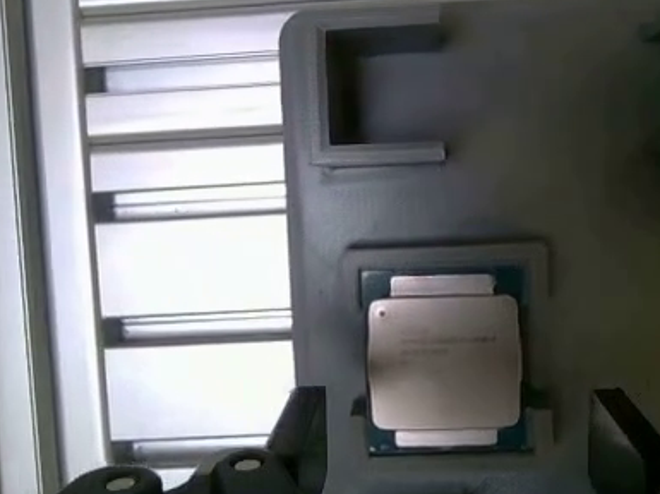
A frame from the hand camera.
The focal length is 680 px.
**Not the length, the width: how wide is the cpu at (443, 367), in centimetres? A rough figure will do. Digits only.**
4

